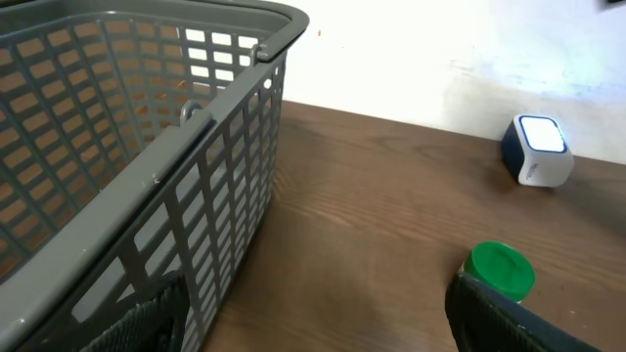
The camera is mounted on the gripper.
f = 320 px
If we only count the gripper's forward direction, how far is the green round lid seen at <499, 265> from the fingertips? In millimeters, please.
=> That'd be 196 mm.
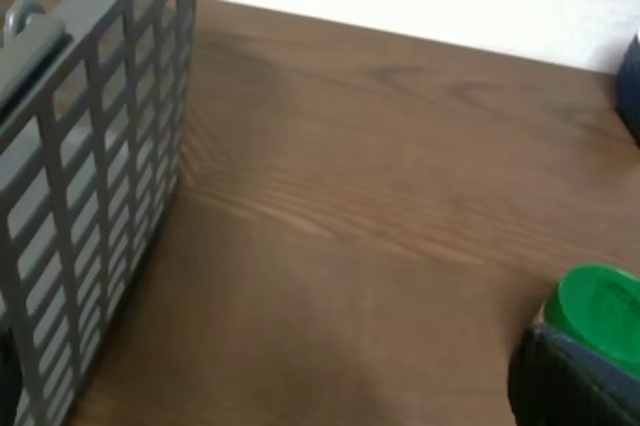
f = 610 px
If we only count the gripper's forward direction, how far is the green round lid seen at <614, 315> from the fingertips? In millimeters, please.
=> That'd be 194 mm.
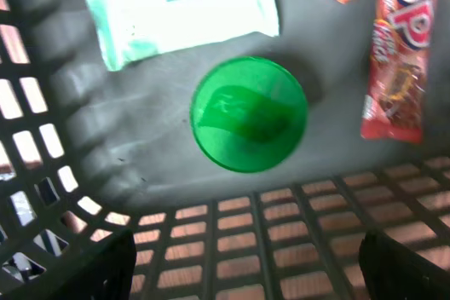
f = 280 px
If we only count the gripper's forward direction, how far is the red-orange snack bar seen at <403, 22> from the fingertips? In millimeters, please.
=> That'd be 161 mm.
